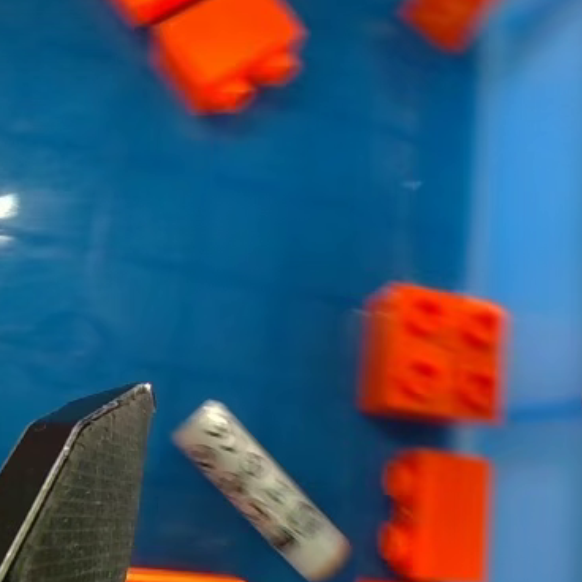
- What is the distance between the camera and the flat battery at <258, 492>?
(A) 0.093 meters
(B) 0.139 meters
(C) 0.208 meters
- B
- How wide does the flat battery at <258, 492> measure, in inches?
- 0.5 inches
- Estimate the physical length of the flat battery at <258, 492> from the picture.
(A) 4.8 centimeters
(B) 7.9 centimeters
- A
